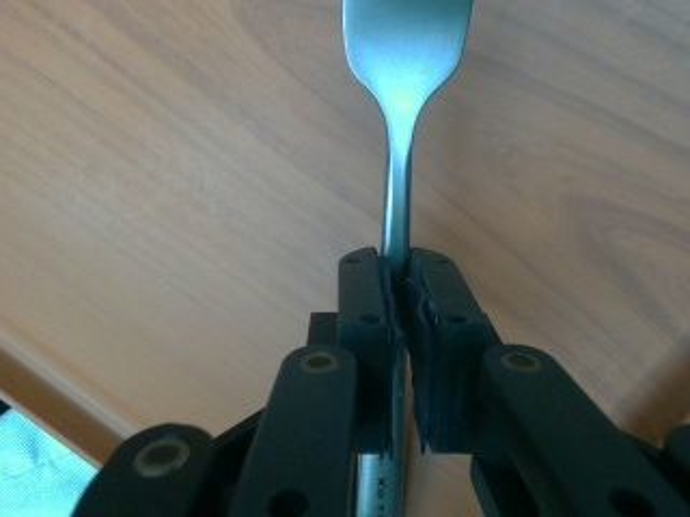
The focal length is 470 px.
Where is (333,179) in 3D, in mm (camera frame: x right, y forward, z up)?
(-3, 129, 22)

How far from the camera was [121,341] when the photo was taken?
0.159 metres

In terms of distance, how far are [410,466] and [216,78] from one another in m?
0.127

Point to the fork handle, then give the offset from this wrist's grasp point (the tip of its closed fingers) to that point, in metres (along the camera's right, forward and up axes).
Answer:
(384, 474), offset (-0.003, -0.025, -0.034)

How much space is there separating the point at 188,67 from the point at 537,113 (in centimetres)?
9.5

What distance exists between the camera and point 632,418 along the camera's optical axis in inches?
4.78

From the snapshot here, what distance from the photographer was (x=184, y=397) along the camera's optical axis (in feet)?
0.517

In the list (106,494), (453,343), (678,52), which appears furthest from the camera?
(678,52)

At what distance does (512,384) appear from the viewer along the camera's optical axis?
0.210ft

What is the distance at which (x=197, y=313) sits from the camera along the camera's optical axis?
0.490 feet

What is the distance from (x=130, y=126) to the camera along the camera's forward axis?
5.55 inches

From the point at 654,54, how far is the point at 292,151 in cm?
9.0

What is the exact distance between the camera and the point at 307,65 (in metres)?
0.124

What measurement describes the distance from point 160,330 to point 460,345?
4.46 inches

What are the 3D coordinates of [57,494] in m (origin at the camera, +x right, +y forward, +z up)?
(-0.122, 0.200, -0.101)

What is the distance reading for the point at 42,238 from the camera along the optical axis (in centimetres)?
15.8

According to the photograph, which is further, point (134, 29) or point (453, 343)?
point (134, 29)
